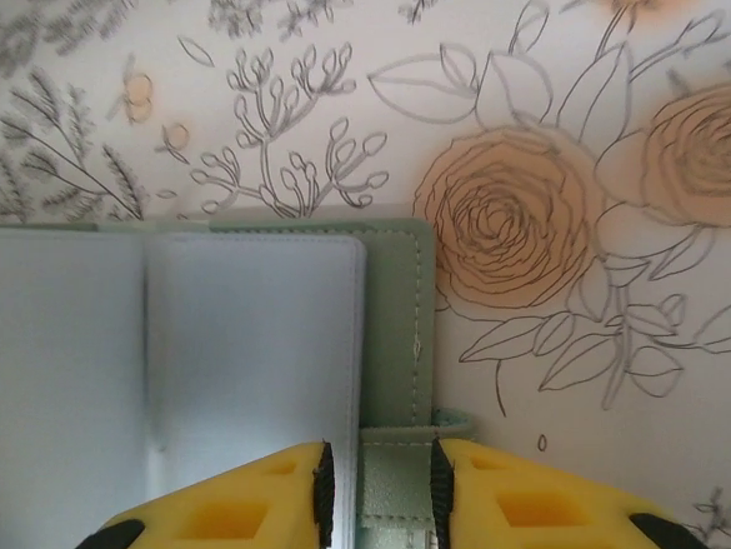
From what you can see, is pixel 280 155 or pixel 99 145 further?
pixel 99 145

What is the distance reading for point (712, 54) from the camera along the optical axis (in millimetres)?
87

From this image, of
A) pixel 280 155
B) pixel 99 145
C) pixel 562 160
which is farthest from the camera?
pixel 99 145

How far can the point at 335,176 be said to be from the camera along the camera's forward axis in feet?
0.382

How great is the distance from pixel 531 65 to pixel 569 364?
0.202 feet

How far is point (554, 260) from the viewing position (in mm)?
98

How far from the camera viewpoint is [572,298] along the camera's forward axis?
0.097m

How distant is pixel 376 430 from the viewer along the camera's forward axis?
10.7 cm

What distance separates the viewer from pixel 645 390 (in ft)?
0.304

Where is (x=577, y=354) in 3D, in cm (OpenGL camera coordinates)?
(4.3, -1.6, -9.7)

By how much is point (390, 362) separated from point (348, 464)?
0.96 inches

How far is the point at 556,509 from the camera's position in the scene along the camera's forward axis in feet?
0.227

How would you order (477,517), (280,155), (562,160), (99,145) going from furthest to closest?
(99,145) → (280,155) → (562,160) → (477,517)

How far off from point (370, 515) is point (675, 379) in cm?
6.9

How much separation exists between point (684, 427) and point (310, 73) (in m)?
0.111

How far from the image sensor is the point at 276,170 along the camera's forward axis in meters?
0.123

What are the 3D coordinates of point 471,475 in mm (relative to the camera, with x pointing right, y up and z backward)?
(16, -31, -73)

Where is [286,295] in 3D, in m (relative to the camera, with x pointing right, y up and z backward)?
(-0.018, -0.005, -0.110)

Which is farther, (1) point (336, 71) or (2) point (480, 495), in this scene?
(1) point (336, 71)

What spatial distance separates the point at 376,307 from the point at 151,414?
69 millimetres

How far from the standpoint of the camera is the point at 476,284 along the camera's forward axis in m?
0.104

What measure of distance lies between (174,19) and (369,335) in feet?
0.334

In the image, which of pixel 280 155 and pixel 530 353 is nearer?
pixel 530 353
